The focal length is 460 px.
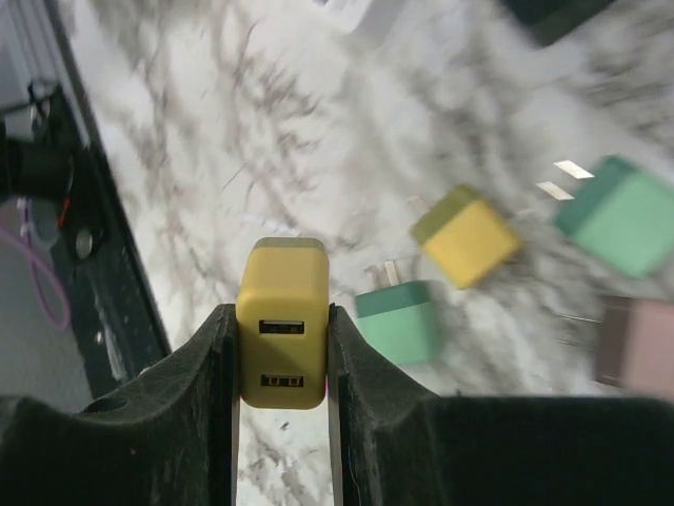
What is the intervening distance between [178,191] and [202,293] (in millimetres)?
96

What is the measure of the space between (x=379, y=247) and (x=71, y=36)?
0.46 meters

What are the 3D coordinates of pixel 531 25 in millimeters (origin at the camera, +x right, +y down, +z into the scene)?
(99, -117, 242)

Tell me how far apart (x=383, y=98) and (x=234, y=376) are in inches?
9.37

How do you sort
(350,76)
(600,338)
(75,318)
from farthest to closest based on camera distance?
(75,318), (350,76), (600,338)

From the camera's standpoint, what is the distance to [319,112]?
0.33m

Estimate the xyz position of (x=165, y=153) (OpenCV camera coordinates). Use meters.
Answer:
(-0.158, -0.092, 0.410)

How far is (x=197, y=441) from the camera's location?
0.07m

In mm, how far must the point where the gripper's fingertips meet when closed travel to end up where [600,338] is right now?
155

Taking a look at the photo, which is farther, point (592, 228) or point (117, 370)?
point (117, 370)

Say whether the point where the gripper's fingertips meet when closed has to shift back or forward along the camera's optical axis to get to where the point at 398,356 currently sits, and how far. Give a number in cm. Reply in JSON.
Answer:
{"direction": "forward", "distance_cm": 12.0}

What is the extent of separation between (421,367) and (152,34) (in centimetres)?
38.5

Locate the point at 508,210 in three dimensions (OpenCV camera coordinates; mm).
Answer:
(95, -24, 263)

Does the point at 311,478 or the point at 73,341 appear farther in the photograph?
the point at 73,341

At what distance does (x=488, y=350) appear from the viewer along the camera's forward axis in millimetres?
267

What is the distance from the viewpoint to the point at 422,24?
28.8 cm

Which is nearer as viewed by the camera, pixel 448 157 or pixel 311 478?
pixel 448 157

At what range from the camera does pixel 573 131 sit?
0.25m

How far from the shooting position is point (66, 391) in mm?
493

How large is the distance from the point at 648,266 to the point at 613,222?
2.3cm

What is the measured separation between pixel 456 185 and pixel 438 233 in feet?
0.13

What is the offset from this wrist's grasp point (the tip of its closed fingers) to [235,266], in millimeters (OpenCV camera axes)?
(-66, -9, 218)

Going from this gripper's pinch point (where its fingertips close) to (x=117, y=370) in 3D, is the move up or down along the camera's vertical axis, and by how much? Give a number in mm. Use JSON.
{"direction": "down", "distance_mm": 98}

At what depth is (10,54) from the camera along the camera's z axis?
567 millimetres

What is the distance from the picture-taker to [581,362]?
0.801 feet

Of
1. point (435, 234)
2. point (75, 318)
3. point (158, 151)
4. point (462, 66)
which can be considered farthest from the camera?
point (75, 318)

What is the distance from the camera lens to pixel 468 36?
274 millimetres
